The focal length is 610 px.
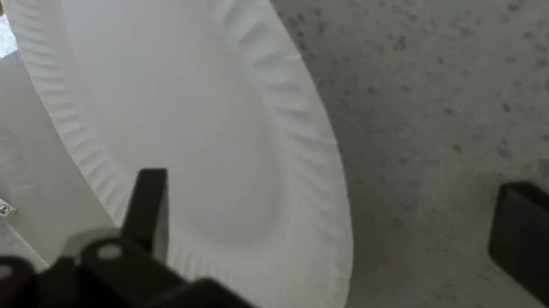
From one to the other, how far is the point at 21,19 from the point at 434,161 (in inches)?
9.21

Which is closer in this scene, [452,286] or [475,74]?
[475,74]

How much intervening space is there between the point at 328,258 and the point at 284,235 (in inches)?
1.12

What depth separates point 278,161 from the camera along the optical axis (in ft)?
0.70

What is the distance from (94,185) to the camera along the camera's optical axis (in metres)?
0.36

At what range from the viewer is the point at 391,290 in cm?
23.3

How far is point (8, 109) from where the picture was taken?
1.522ft

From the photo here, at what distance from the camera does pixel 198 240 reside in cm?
30.7

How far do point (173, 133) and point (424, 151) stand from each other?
4.97 inches

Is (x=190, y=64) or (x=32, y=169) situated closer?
(x=190, y=64)

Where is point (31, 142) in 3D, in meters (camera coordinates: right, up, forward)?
(-0.195, 0.009, 0.470)

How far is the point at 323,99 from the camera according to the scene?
0.19 meters

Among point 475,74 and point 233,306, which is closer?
point 233,306

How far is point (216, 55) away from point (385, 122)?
6.4cm

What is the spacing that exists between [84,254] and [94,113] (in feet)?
0.73

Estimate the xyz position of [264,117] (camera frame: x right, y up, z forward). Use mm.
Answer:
(-4, 12, 206)

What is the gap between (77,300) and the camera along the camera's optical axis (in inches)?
4.30

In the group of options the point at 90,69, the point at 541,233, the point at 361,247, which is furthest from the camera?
the point at 90,69

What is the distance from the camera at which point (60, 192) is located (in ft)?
1.63

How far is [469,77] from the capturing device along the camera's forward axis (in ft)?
0.49

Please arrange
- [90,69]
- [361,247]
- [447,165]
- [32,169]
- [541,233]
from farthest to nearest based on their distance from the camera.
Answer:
1. [32,169]
2. [90,69]
3. [361,247]
4. [447,165]
5. [541,233]

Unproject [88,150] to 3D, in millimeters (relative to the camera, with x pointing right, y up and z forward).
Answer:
(-108, 2, 343)

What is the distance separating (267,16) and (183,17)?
0.05 metres
